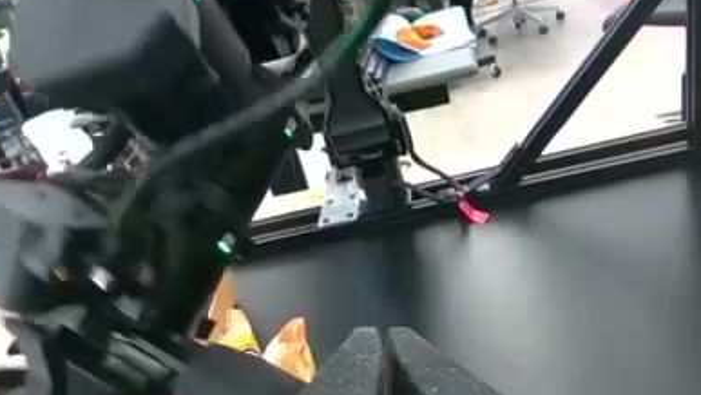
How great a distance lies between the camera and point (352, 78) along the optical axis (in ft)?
2.069

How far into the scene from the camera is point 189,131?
21.5cm

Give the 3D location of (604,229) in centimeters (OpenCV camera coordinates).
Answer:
(24.7, 3.2, 58.0)

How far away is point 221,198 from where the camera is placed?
23.7 cm

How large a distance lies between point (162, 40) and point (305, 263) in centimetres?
51.2

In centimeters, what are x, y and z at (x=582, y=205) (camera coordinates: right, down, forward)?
(24.4, 1.0, 62.9)

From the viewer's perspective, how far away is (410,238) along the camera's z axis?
662 millimetres

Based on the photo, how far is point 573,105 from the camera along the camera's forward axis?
25.01 inches

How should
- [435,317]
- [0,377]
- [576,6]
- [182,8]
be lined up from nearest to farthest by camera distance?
[182,8]
[0,377]
[435,317]
[576,6]

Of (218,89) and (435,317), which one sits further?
(435,317)

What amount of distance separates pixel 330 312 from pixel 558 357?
0.223 m

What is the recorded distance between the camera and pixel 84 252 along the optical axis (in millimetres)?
186

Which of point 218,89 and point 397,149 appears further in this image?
point 397,149

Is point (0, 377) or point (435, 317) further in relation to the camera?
point (435, 317)

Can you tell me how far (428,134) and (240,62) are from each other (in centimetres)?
320.2

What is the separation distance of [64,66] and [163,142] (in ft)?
0.154

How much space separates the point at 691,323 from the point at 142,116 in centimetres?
41.8

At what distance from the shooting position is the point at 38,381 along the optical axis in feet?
0.752

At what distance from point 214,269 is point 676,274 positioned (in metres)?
0.413

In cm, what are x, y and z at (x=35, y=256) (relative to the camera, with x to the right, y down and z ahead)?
(-9.8, 1.8, 17.7)

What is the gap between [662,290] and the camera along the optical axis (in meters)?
0.477

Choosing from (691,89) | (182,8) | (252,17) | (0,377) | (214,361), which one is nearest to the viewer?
(182,8)

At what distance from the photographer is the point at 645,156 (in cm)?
65.9
